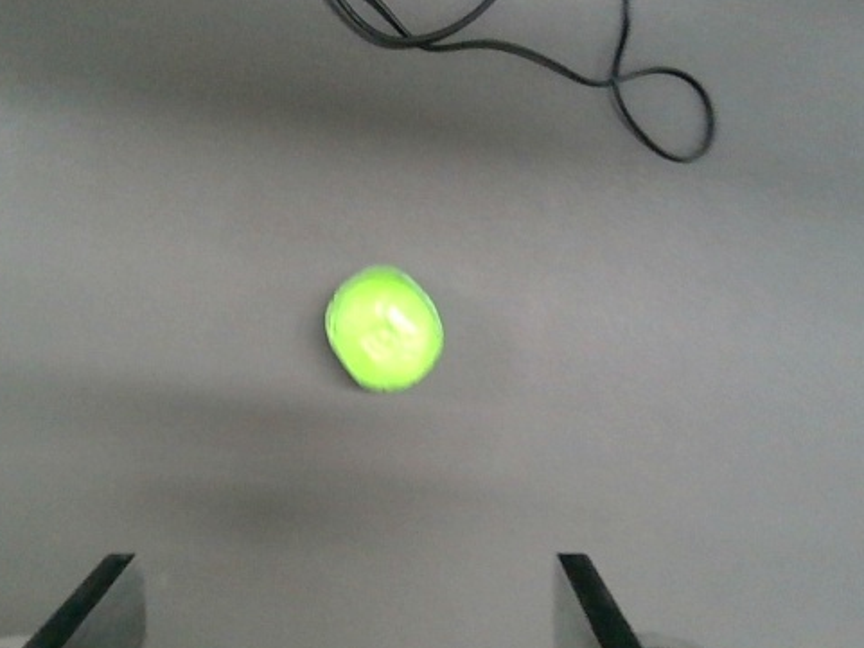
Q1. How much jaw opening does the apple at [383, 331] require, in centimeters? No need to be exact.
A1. It measures about 7 cm.

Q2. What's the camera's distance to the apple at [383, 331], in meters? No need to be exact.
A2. I'd say 0.39 m.

